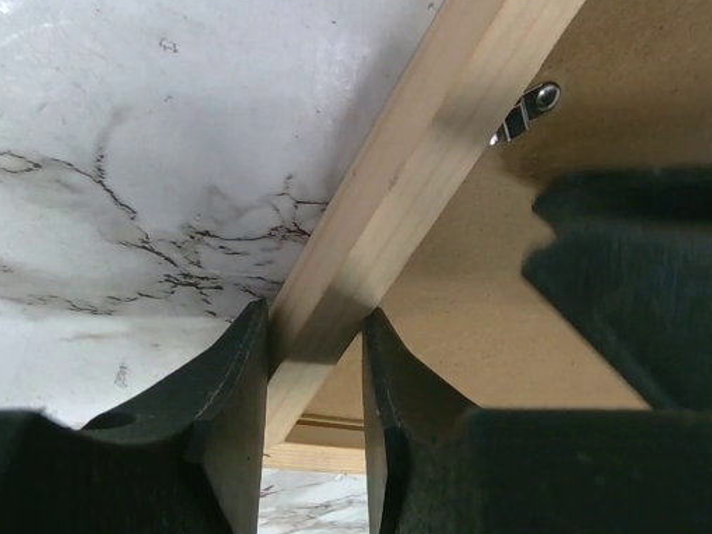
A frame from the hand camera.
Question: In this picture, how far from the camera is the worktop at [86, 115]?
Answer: It's 4.2 inches away.

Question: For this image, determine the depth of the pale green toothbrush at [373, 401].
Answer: I don't see the pale green toothbrush anywhere in the frame.

